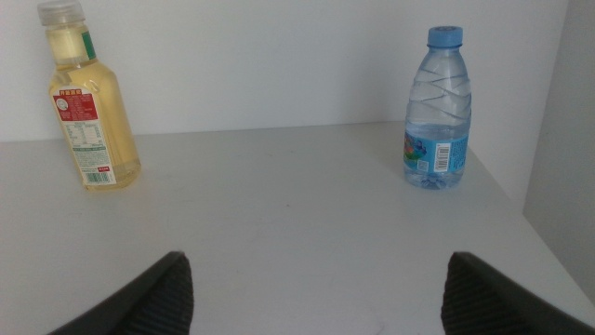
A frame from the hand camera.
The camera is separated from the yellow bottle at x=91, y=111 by 45.2 centimetres.
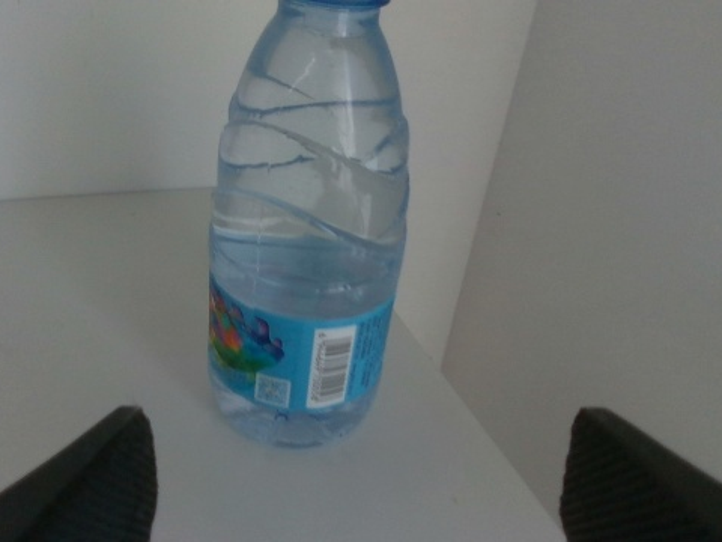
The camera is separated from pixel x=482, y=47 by 41.0 centimetres.
